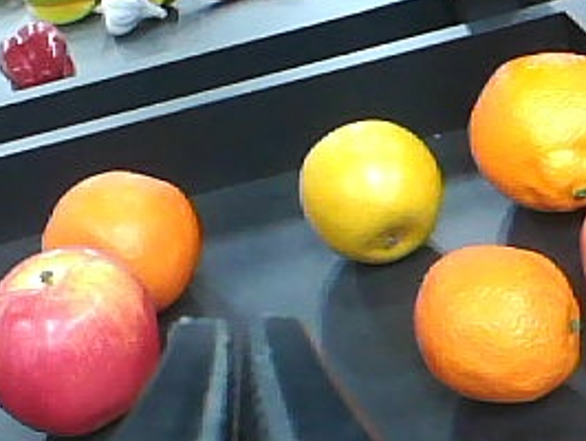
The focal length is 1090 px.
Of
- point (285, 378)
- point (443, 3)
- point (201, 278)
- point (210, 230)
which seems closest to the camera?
point (285, 378)

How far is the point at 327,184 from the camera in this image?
24.82 inches

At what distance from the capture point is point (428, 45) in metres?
0.77

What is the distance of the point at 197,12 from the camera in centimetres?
118.5

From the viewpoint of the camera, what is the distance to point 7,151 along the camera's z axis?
0.79 metres

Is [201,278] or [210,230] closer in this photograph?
[201,278]

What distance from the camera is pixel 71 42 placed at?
1.21 metres

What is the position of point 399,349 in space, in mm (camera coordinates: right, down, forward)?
(52, 63, 552)

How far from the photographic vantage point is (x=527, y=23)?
758 millimetres

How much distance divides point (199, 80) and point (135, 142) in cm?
11.5

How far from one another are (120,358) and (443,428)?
150 millimetres

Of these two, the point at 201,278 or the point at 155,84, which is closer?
the point at 201,278

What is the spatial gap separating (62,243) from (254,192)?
0.19 metres

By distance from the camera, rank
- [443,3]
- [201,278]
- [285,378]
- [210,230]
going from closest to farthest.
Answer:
[285,378], [201,278], [210,230], [443,3]

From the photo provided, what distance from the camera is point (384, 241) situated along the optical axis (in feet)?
1.97

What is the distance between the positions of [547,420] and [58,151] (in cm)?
41.5

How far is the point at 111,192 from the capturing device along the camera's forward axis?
2.141 ft

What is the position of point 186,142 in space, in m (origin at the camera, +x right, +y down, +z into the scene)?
(-0.078, -0.057, 0.788)

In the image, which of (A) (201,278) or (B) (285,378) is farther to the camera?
(A) (201,278)

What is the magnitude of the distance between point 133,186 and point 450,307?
243 millimetres

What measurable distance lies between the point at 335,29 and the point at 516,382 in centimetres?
43.2

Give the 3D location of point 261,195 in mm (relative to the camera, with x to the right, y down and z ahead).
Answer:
(-23, -18, 782)

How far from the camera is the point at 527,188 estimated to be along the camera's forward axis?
2.101 ft
